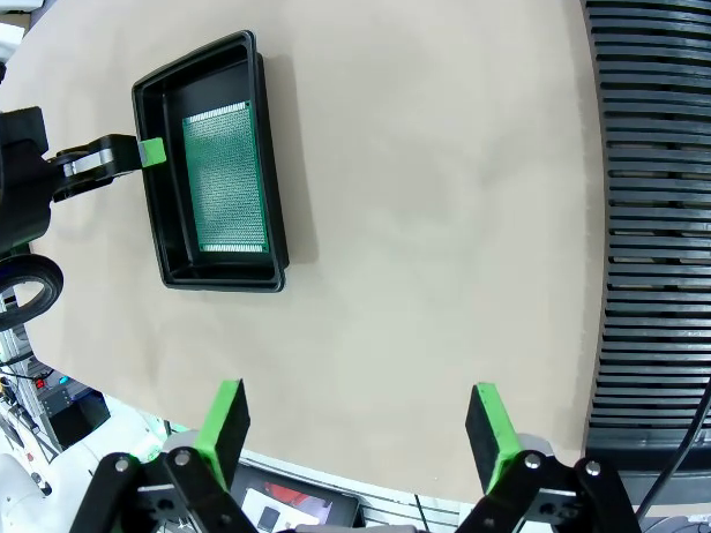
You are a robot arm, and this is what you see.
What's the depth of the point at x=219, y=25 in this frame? 28.7 cm
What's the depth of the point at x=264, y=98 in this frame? 27.5 cm
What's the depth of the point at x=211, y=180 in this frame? 32.9 cm
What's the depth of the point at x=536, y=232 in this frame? 23.6 cm
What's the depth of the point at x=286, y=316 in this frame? 33.5 cm
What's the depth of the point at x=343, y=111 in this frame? 26.7 cm
